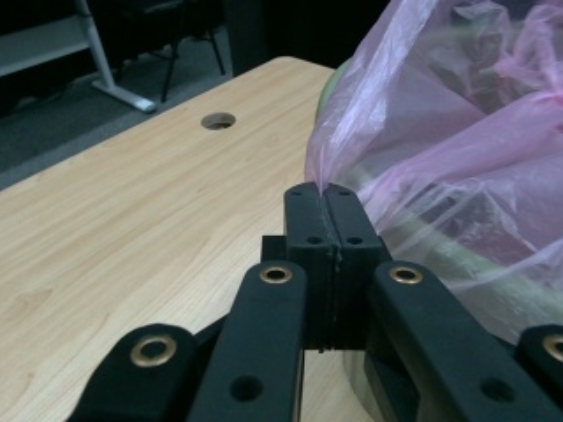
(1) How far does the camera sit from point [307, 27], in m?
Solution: 1.399 meters
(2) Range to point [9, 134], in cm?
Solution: 179.0 centimeters
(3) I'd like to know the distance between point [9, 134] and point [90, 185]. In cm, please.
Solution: 173.6 centimeters
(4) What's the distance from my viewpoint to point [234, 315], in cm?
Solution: 6.4 centimeters
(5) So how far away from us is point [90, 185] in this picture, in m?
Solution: 0.445 meters
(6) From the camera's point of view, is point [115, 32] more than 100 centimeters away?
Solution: yes
